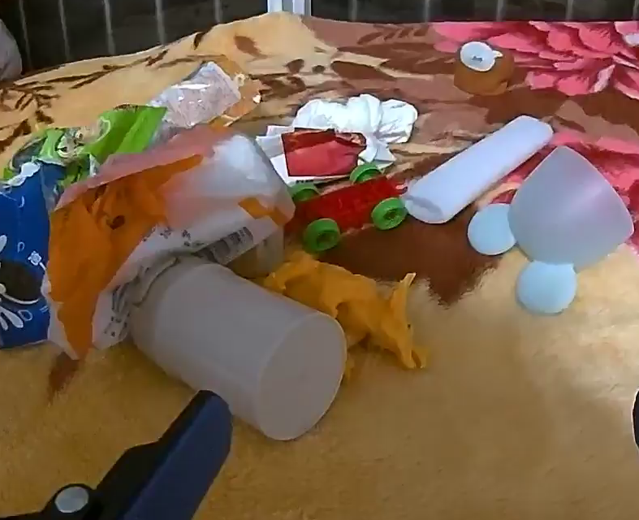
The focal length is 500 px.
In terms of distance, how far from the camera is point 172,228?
18.2 cm

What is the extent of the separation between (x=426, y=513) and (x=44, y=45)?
0.99 metres

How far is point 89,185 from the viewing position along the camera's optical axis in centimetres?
17.4

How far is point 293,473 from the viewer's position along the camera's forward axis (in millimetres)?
160

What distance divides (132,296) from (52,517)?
124mm

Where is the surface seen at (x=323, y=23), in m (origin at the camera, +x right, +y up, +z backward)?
(-0.006, 0.288, -0.568)

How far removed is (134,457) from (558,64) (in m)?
0.55

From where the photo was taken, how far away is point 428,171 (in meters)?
0.32

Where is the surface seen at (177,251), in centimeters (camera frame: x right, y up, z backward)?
(-5.5, 0.3, -18.8)

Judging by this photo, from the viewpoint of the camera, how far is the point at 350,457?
16.6cm

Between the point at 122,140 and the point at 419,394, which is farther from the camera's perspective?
the point at 122,140

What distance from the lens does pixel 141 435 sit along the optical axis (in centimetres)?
17.3

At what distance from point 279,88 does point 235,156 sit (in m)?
0.29

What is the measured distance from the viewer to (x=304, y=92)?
44.3 centimetres

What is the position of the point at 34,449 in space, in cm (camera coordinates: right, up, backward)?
(-11.7, -7.2, -16.4)

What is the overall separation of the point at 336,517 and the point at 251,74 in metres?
0.44

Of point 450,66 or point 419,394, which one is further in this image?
point 450,66

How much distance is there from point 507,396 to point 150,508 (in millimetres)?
151

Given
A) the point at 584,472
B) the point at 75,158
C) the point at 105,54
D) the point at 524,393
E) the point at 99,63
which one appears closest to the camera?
the point at 584,472

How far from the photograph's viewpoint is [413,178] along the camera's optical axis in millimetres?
315

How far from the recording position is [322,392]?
171mm

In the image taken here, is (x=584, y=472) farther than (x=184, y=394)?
No

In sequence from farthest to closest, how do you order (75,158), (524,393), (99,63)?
1. (99,63)
2. (75,158)
3. (524,393)
